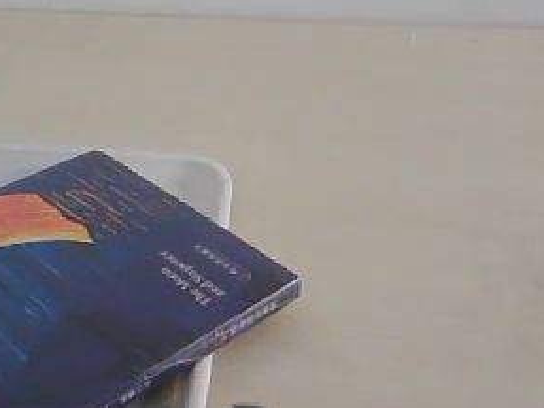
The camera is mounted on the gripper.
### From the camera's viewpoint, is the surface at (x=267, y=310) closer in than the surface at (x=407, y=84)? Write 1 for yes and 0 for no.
1

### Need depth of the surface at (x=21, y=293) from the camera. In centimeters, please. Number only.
38.6

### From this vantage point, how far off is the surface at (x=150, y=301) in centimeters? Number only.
38.5

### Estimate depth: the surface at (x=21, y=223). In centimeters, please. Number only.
42.9

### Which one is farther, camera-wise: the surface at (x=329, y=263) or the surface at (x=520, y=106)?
surface at (x=520, y=106)

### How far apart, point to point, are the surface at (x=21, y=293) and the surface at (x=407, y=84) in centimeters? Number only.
30.9

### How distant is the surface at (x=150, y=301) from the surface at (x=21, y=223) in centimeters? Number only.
8.5

